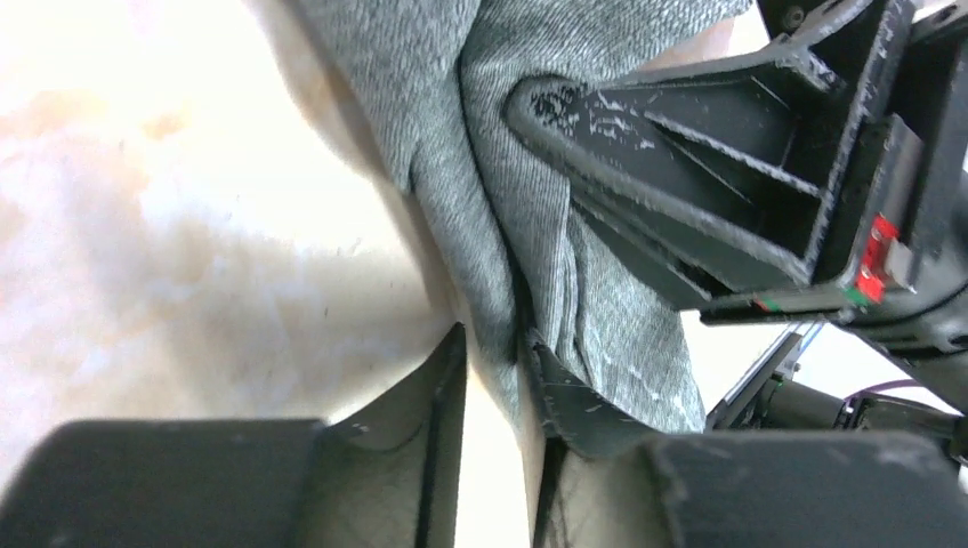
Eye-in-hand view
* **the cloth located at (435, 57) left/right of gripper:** Left
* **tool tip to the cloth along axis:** 0.8 inches
